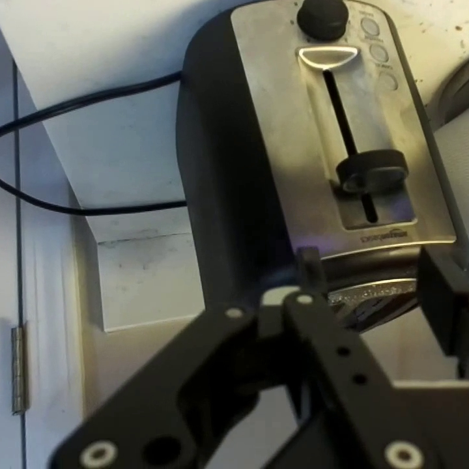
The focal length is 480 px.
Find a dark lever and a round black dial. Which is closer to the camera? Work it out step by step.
Dark lever: at (374, 170), depth ≈ 22.7 cm
Round black dial: at (323, 19), depth ≈ 26.7 cm
Depths: 22.7 < 26.7
Answer: dark lever
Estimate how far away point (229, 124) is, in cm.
26.5
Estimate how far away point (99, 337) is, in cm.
55.4
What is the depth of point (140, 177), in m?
0.463
